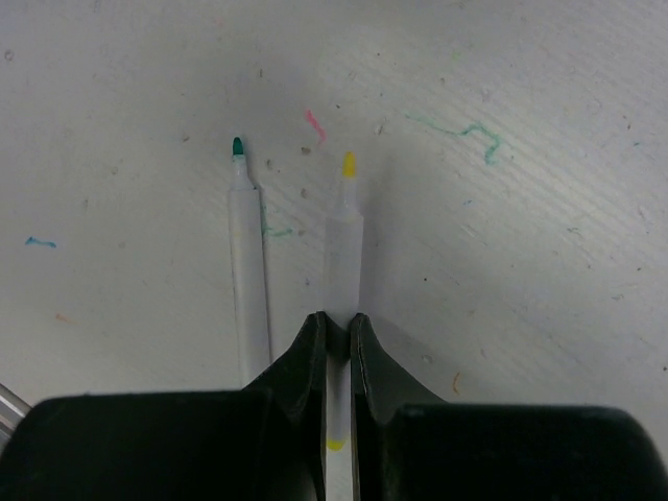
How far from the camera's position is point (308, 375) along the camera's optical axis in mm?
90

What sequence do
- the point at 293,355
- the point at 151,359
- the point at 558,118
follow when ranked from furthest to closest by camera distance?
the point at 151,359, the point at 558,118, the point at 293,355

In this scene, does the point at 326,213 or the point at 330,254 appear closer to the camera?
the point at 330,254

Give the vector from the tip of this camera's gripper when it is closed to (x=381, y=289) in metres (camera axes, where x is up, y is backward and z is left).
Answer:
(0.005, -0.012, -0.017)

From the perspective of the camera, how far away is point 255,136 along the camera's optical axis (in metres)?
0.159

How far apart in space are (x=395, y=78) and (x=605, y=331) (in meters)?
0.120

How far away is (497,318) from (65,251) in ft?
0.621

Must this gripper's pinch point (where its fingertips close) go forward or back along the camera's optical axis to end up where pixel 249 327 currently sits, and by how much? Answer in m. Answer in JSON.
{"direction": "forward", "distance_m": 0.022}

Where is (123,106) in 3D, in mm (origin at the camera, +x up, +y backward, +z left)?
(61, -166, 89)

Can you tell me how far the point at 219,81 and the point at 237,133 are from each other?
2.0cm

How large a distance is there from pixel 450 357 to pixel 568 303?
4.8cm

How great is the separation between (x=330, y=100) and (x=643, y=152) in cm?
10.9

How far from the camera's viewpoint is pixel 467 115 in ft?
0.472

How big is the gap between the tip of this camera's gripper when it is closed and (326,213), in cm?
3.7

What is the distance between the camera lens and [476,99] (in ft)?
0.467

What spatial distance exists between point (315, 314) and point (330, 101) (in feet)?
0.256

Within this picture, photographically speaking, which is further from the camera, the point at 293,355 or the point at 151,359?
the point at 151,359

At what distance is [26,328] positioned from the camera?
0.649ft

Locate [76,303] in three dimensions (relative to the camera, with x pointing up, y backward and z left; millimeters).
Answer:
(-22, -189, 124)

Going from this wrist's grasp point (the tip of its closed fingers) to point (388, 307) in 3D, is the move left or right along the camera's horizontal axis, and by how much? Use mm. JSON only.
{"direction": "right", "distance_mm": 20}

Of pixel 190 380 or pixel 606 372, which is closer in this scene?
pixel 606 372

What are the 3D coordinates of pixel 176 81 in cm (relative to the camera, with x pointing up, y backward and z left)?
(6.9, -16.0, 6.5)

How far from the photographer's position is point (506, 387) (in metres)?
0.161

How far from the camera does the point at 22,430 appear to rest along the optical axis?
0.033 m

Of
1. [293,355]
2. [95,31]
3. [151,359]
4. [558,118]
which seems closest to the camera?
[293,355]

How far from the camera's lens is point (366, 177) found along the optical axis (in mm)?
154

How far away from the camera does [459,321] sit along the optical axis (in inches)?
6.25
